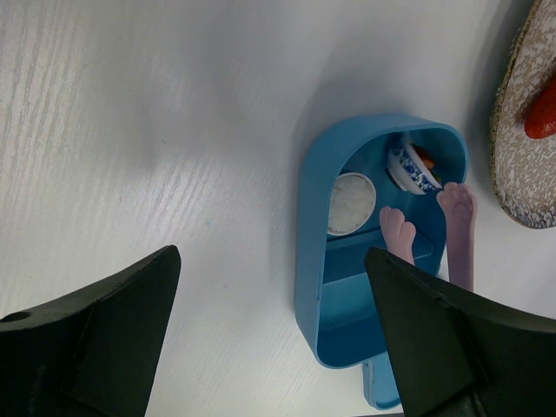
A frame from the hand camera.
**Question:** Determine the axial distance between the fingertips and the blue-patterned cup. Round it.
**Answer:** 8cm

**Question:** For the next grasp on the white ball, shift left or shift right?
**Answer:** right

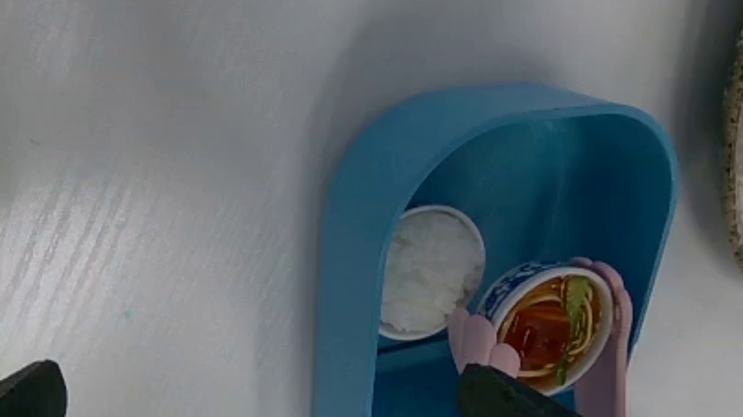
**Question:** Determine the axial distance between the fingertips and the white rice cup at pixel (429, 270). Round it.
**Answer:** 6cm

**Question:** For the next grasp on the white rice cup at pixel (429, 270), shift left or shift right?
**Answer:** right

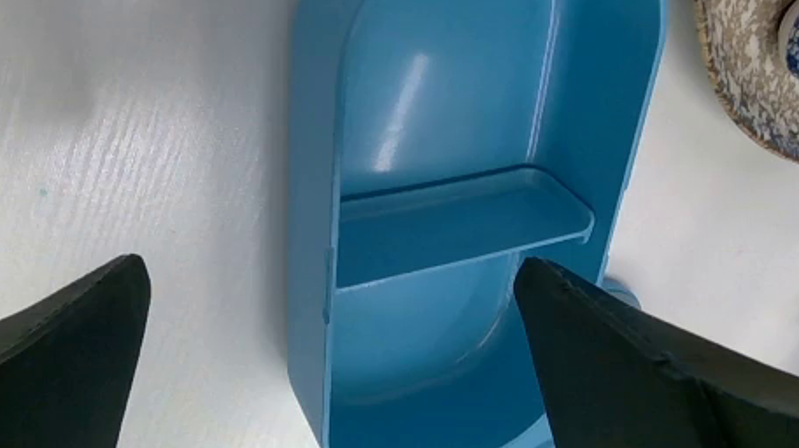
**Question:** Determine the axial distance between the fingertips and the inner divider at pixel (466, 224). Round it.
**Answer:** 5cm

**Question:** For the next grasp on the lunch box at pixel (484, 184), shift left or shift right?
**Answer:** right

